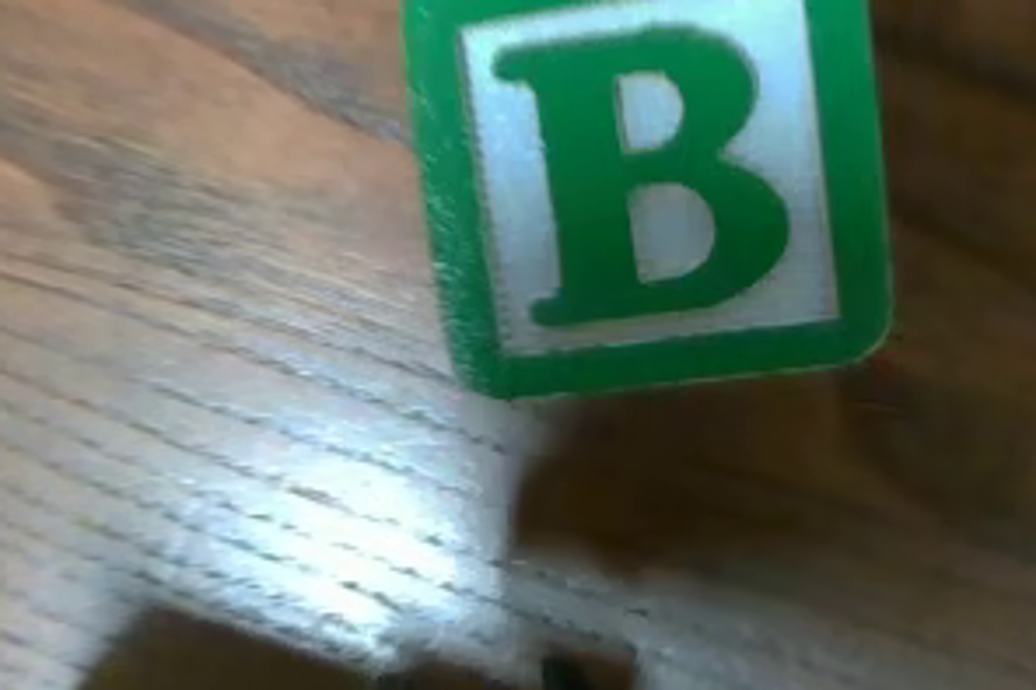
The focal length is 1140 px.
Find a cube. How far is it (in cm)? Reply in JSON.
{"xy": [638, 57], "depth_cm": 7.5}
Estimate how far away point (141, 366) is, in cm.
11.9
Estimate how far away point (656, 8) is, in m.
0.074
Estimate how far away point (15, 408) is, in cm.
12.2
